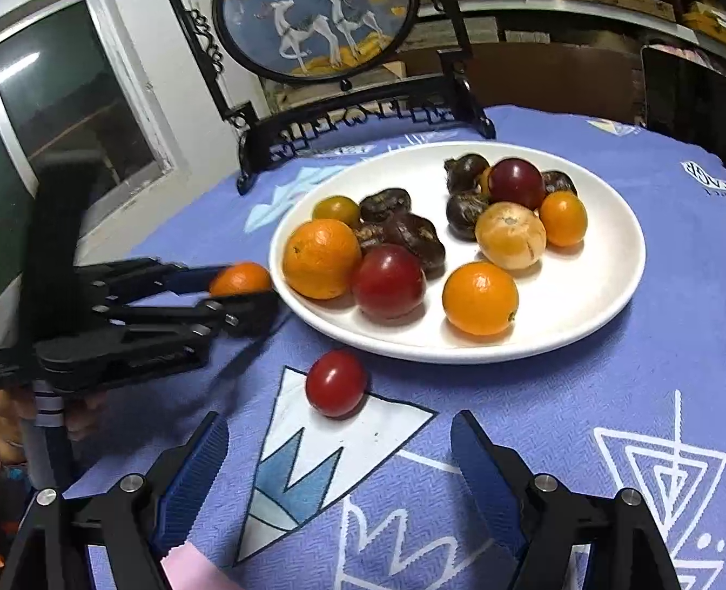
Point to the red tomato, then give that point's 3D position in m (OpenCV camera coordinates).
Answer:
(336, 384), at (-0.012, 0.039, 0.141)

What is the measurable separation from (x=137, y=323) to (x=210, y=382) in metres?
0.070

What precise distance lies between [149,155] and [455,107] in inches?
50.66

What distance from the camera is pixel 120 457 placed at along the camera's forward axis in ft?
0.506

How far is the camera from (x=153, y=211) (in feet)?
3.715

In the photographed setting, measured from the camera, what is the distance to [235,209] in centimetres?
42.1

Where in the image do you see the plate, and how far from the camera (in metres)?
(625, 283), 0.128 metres

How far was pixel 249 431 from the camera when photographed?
156mm

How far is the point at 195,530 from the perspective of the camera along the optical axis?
114 mm

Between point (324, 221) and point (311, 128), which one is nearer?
point (324, 221)

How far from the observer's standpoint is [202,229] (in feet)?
1.322

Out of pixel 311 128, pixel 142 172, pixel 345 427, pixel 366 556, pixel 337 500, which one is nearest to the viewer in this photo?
pixel 366 556

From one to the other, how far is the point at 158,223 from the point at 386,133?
1094 millimetres

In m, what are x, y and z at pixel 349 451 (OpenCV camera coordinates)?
(-0.006, 0.070, 0.137)

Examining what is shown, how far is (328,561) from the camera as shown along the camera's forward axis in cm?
9.9

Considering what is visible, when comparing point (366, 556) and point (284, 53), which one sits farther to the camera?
point (284, 53)

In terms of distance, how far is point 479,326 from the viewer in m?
0.143

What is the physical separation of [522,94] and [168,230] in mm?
1101

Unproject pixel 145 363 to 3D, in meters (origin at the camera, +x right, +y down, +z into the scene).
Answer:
(-0.094, 0.028, 0.120)

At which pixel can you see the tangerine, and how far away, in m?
(241,279), 0.196 m
